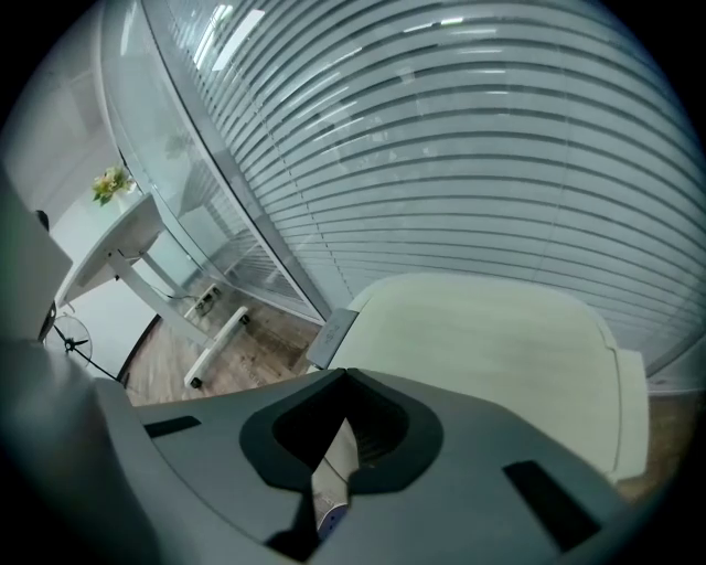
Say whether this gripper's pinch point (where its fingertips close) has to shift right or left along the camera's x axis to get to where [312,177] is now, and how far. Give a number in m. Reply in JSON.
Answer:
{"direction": "left", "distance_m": 0.054}

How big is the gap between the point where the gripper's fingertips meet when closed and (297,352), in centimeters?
55.0

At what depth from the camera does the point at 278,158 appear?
21.6 cm

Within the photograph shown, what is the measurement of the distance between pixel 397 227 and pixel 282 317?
65.3cm

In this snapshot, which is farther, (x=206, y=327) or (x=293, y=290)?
(x=206, y=327)

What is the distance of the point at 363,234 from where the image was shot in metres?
0.260

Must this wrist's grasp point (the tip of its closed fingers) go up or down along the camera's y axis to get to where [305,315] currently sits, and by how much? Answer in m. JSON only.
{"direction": "down", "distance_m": 0.075}

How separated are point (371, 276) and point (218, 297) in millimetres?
1205

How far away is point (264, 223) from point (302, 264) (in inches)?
5.57

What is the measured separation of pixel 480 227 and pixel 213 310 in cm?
135.4

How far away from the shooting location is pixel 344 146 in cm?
16.5

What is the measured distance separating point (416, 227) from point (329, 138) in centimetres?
15.8

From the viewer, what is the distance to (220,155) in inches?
9.06

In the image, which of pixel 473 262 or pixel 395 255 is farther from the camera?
pixel 395 255

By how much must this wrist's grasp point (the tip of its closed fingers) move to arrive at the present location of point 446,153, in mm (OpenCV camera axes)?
(96, -178, 18)

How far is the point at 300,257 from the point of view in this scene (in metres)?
0.410

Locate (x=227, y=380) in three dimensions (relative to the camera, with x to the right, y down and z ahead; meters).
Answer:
(-0.558, 0.430, 0.570)

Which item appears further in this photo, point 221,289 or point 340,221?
point 221,289

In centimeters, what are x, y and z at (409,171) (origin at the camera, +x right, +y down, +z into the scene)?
(6.1, -12.1, 15.6)

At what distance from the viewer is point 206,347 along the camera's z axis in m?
0.620

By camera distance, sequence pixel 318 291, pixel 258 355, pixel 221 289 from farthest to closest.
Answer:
1. pixel 221 289
2. pixel 258 355
3. pixel 318 291

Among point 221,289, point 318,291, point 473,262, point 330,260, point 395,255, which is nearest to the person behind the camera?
point 473,262

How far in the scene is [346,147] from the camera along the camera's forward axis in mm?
165

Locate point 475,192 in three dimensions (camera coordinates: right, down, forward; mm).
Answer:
(125, -93, 136)

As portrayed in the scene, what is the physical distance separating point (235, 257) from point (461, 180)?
746 millimetres

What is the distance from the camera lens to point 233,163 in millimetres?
257

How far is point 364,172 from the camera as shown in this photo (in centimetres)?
18.2
